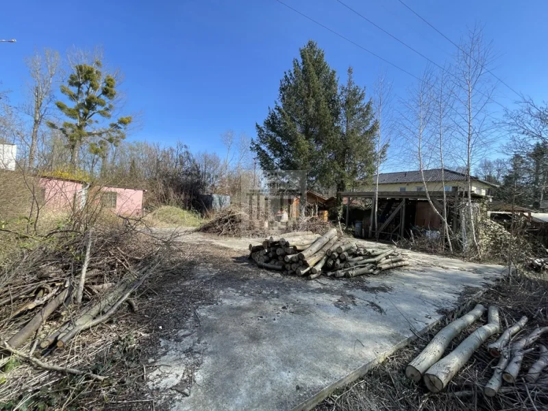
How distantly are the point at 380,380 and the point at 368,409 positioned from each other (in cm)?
38

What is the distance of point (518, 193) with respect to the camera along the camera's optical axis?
30.2 ft

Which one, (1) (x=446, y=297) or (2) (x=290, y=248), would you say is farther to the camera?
(2) (x=290, y=248)

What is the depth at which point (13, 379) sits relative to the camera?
185 centimetres

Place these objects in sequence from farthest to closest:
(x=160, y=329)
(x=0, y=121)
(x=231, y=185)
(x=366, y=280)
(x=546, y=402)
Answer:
(x=231, y=185), (x=0, y=121), (x=366, y=280), (x=160, y=329), (x=546, y=402)

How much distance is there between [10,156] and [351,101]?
1542 centimetres

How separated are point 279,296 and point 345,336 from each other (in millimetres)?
1373

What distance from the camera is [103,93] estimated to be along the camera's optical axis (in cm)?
1583

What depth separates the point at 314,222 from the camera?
413 inches

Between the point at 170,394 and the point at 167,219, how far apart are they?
13.2 meters

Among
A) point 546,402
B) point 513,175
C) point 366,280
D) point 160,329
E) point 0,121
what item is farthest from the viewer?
point 513,175

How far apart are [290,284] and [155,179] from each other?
685 inches

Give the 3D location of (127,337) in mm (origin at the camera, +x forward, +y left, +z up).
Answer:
(2484, 1515, -1359)

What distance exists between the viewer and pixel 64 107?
1412 centimetres

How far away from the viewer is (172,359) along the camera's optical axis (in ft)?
7.29

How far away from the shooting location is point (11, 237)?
350cm

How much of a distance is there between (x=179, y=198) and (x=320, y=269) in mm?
15118

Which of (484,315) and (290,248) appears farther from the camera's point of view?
(290,248)

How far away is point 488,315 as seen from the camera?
10.7ft

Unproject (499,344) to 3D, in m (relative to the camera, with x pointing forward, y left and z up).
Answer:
(2.43, -2.27, -1.40)

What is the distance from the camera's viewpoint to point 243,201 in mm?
12898

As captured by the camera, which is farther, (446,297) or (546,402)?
(446,297)

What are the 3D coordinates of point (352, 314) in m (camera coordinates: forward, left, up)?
(3.26, -1.06, -1.48)
